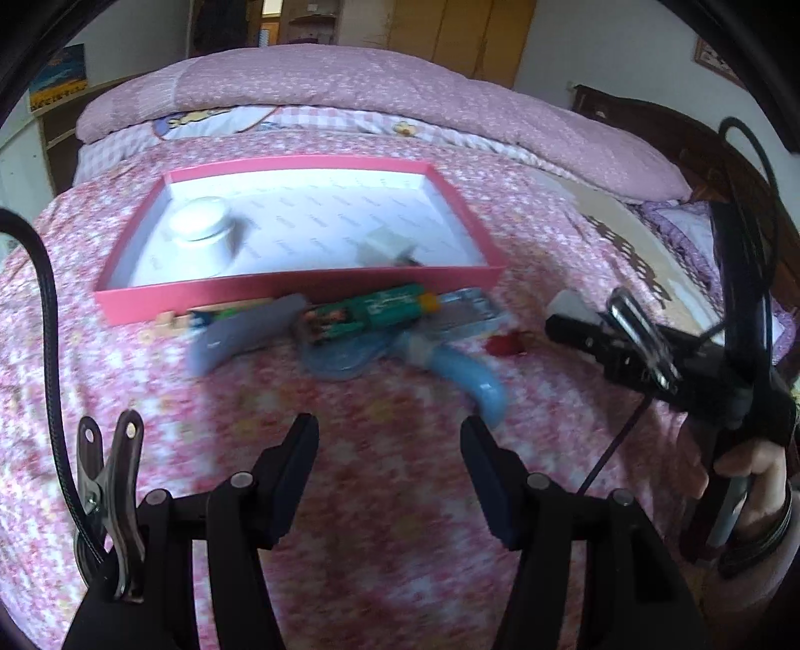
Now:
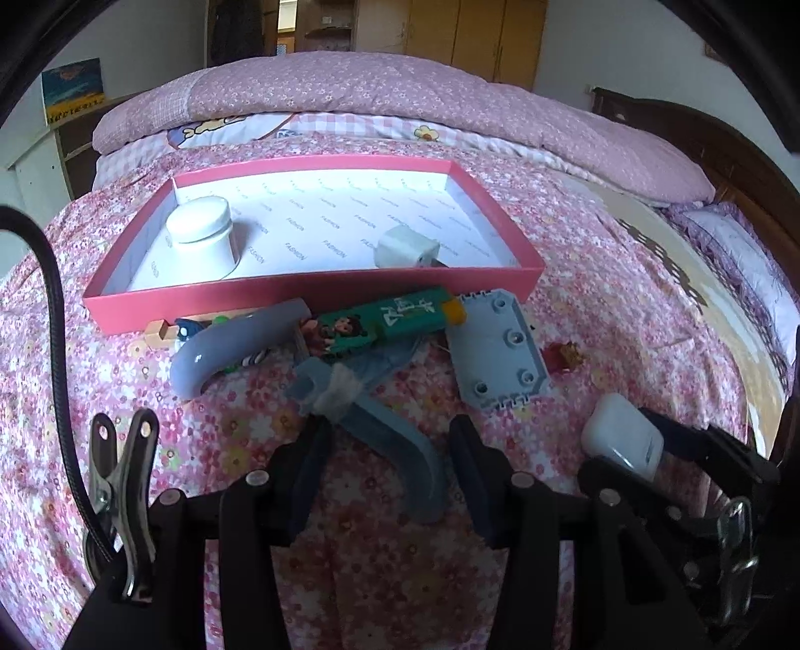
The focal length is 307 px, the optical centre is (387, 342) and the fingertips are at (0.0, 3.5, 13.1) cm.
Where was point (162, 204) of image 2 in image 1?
[158, 200]
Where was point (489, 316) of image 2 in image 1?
[460, 306]
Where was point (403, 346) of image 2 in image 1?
[387, 332]
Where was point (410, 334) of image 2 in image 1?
[393, 322]
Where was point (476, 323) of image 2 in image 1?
[448, 313]
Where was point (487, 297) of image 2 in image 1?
[457, 290]
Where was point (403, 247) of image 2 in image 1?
[382, 246]
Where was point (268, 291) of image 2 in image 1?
[266, 286]
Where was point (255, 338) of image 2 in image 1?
[263, 325]
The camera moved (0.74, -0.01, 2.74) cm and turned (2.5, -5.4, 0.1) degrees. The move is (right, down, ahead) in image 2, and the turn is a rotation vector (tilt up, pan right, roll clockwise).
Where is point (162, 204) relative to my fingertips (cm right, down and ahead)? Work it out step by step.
In image 1: (158, 200)
Lens distortion: too large to triangulate
Depth by eye: about 19.9 cm
Right of the camera: about -20.0 cm
Down from the camera: about -12.3 cm
From the fingertips = (right, down, depth) - fingertips = (-20.0, -12.3, 19.9) - (0.0, 3.5, 13.1) = (-20.0, -15.8, 6.8) cm
Would the fingertips close on that exact spot? no
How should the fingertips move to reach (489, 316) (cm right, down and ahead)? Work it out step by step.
In image 1: (460, 306)
Lens distortion: small
With the camera's turn undone = (460, 306) rotated by (-2.5, 5.4, -0.1) degrees = (491, 319)
Disparity in y = 319 - 316 = 3 px, too small to triangulate
Depth by eye: about 15.5 cm
Right of the camera: about 5.4 cm
Down from the camera: about -1.4 cm
From the fingertips = (right, down, depth) - fingertips = (5.4, -1.4, 15.5) - (0.0, 3.5, 13.1) = (5.4, -4.9, 2.4) cm
Would the fingertips close on that exact spot? no
